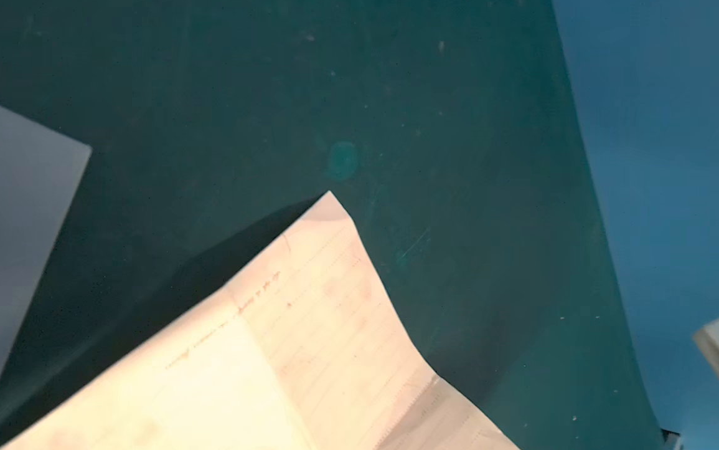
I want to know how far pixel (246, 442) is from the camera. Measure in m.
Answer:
Around 0.148 m.
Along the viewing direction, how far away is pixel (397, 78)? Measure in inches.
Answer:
Around 8.2 in.
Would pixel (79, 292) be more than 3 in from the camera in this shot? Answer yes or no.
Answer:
Yes.
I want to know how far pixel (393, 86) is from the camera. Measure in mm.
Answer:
Around 208 mm.
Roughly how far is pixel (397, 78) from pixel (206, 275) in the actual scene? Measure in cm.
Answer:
Around 12.7 cm.
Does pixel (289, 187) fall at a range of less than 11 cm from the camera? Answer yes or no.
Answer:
No.
